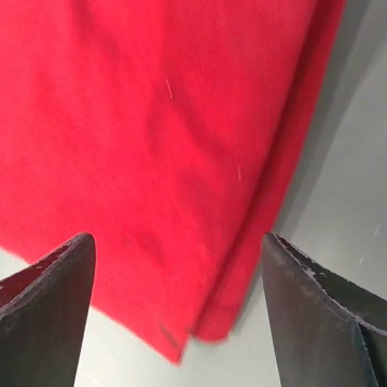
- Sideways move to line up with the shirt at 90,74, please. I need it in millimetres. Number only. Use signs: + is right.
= -40
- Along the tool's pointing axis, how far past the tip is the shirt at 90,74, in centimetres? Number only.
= 8.2
